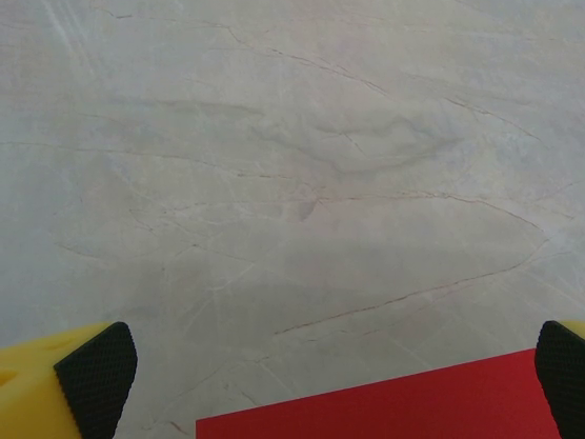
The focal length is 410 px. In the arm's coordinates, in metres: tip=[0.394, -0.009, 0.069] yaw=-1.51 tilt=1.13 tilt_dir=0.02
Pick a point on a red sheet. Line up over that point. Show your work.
Red sheet: pixel (489, 397)
Spot straight below the gripper: (321, 395)
Error right in the picture ≈ 0.055 m
Error up in the picture ≈ 0.000 m
Picture right, in the arm's axes = (cos(yaw), sin(yaw)) = (cos(-1.51), sin(-1.51)) = (0.061, -0.998)
Picture up, in the arm's axes = (-sin(yaw), cos(yaw)) = (0.998, 0.061)
Move = error right × picture right + error up × picture up = 0.055 × (0.061, -0.998) + 0.000 × (0.998, 0.061) = (0.003, -0.055) m
Target = tip + move = (0.394, -0.009) + (0.003, -0.055) = (0.397, -0.064) m
Distance to move = √(0.003² + (-0.055)²) = 0.055 m
Already lined up (within 0.02 m)? 0.055 ≥ 0.02, so no
